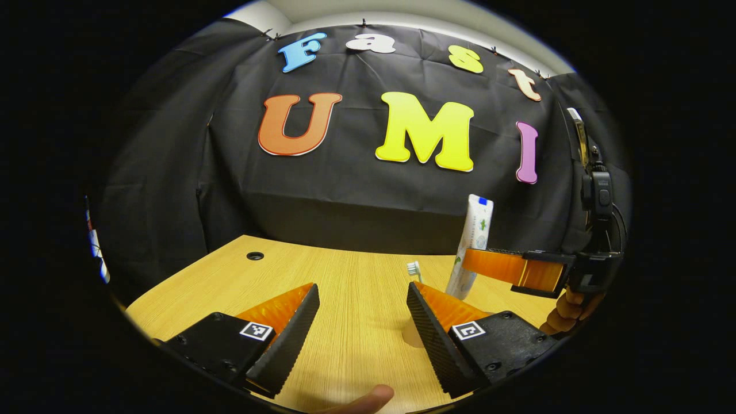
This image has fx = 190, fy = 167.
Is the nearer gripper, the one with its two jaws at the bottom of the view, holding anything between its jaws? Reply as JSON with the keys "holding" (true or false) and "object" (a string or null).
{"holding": false, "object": null}
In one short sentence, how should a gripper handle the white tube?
Grip it gently but firmly so that it doesn't slip or get its contents squeezed out.
What distance is the wooden desk at (345, 299) from the camera at? Answer in cm.
34.3 cm
which of the spot at (394, 317) and the spot at (348, 263) does the camera see from farther away
The spot at (348, 263)
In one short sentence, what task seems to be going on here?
Two grippers seem to be handling a toothpaste tube and a toothbrush at a desk.
